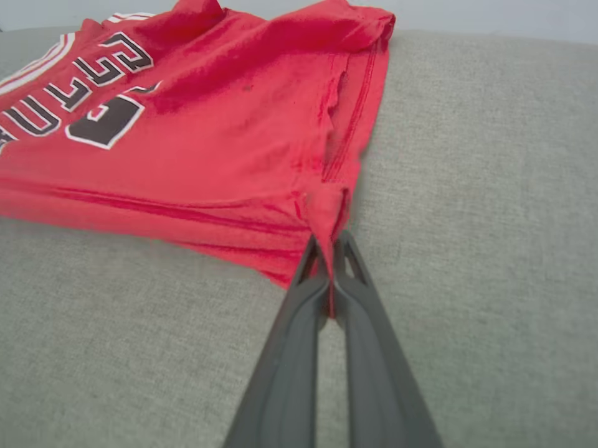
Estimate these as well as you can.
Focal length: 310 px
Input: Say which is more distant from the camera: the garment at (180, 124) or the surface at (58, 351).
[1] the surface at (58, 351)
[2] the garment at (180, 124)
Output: [2]
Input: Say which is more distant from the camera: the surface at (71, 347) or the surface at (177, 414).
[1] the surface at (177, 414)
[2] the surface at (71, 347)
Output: [2]
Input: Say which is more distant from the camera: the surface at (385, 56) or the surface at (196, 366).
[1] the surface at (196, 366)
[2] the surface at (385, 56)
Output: [2]
